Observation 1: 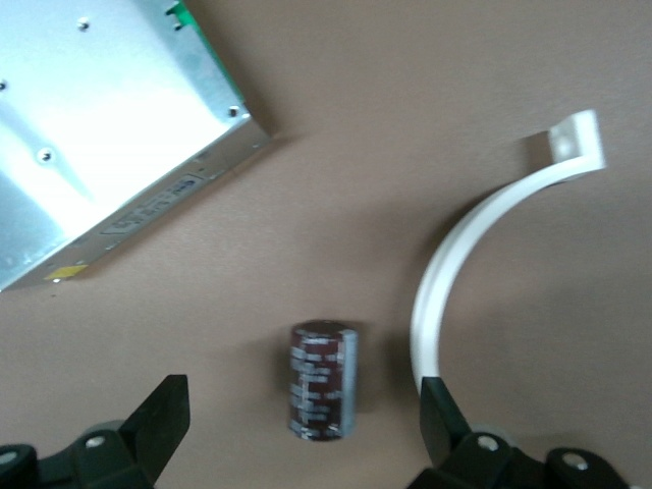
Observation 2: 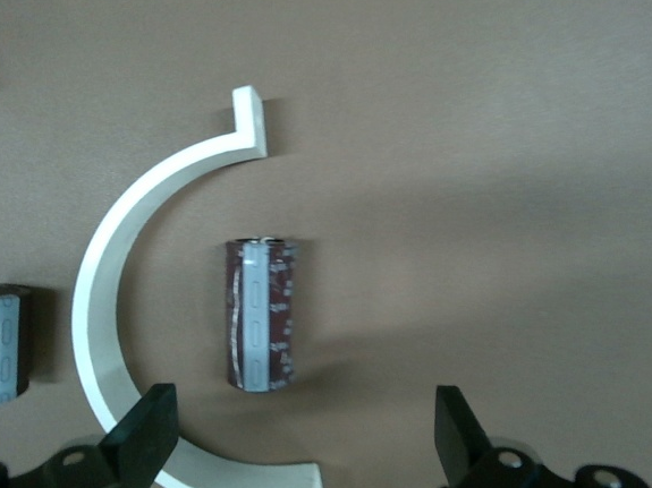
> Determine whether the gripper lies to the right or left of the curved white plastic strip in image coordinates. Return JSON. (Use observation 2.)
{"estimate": "right"}
